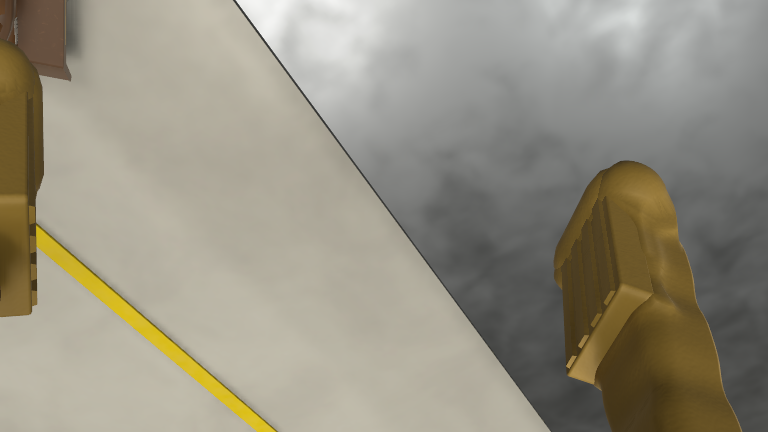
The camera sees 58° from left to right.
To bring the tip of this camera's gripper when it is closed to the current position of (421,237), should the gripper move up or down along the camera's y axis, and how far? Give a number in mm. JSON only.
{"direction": "down", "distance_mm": 31}

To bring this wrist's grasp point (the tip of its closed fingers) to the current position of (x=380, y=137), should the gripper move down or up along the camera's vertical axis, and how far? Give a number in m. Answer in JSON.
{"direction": "up", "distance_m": 0.061}

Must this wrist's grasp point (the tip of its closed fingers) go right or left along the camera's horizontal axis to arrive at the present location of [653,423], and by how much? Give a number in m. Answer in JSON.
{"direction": "right", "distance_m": 0.046}

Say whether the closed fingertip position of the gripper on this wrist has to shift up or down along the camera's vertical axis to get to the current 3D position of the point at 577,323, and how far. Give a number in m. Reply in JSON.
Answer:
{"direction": "down", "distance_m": 0.028}

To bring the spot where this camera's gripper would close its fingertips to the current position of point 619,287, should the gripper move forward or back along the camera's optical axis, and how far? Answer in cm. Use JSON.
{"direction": "back", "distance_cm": 2.6}

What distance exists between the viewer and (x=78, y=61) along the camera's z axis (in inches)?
58.69

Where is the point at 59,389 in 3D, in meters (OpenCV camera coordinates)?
(-0.967, 0.517, 2.077)

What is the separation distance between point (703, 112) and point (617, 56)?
0.11 m

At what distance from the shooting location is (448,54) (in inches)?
23.14

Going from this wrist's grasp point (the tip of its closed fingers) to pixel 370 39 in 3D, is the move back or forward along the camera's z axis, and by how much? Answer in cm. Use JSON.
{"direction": "forward", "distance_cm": 43.9}

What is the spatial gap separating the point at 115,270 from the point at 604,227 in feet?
6.12

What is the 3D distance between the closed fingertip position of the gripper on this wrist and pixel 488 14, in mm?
472

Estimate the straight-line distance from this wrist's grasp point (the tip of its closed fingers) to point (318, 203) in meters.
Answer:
1.63

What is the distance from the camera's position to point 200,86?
1.55 meters

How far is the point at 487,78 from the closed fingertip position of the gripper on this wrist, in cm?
49.2

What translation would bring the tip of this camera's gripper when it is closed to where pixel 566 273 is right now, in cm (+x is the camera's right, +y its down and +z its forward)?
(4.7, 2.1, 0.3)

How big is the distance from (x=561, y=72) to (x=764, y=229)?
310 mm

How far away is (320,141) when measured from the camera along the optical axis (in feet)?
5.43

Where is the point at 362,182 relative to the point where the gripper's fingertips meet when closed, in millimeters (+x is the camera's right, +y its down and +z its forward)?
(-43, -74, 1598)

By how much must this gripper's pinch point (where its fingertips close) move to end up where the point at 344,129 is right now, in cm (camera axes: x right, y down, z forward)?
(-2.5, -6.8, 48.7)
